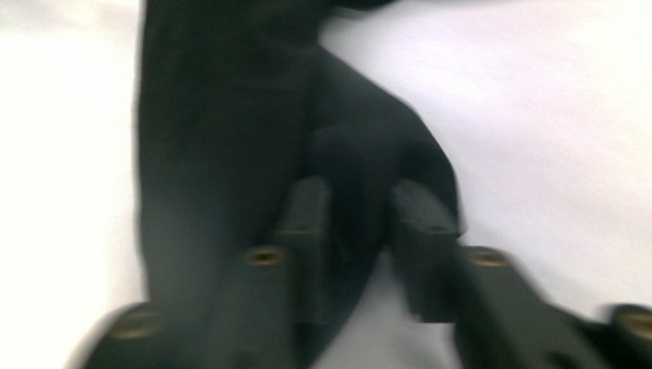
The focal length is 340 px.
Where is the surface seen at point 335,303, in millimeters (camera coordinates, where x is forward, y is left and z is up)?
(83, -3, -30)

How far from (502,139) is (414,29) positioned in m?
0.074

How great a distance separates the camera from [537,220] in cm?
11.5

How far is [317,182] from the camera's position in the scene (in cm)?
9.1

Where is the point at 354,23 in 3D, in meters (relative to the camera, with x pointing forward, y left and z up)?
(0.170, -0.015, 0.082)

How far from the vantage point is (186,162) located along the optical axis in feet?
0.336

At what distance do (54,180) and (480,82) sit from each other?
179mm

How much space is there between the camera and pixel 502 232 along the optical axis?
113 mm

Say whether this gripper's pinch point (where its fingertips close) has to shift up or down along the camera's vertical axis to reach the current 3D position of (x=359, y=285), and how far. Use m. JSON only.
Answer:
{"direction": "down", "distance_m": 0.019}

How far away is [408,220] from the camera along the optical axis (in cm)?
7.6

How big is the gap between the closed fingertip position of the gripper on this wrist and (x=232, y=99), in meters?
0.055

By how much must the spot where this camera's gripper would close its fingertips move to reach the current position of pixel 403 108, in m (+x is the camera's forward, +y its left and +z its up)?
(0.006, -0.019, 0.033)

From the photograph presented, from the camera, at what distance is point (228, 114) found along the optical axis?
0.368 ft

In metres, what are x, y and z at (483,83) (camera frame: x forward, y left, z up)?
(0.148, -0.070, 0.045)

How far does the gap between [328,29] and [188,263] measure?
5.27 inches

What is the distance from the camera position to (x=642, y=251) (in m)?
0.109

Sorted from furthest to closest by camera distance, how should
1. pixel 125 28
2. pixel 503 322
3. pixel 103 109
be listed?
pixel 125 28, pixel 103 109, pixel 503 322

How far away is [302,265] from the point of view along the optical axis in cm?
7.0

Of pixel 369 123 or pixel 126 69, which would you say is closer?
pixel 369 123

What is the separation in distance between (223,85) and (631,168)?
15.4 cm

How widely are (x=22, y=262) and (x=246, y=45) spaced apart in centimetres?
10.9

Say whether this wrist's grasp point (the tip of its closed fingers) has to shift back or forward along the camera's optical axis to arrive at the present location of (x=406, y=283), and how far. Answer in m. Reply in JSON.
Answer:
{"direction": "back", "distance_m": 0.033}

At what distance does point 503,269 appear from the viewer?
63mm

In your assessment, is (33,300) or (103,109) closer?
(33,300)

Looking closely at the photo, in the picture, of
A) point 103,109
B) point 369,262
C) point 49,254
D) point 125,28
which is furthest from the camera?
point 125,28

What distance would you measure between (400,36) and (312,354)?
148 millimetres

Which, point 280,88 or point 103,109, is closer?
point 280,88
